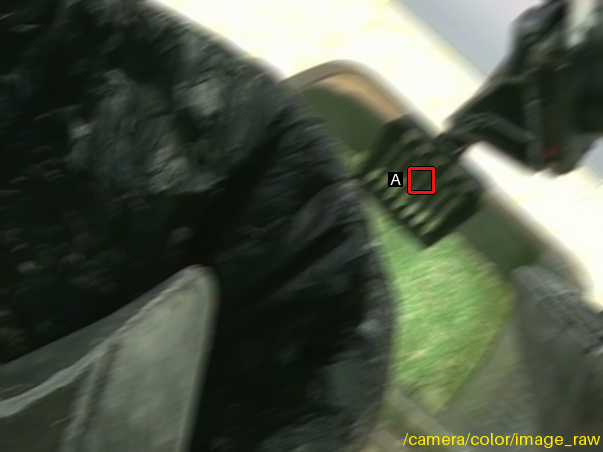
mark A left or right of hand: right
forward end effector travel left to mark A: 9.3in
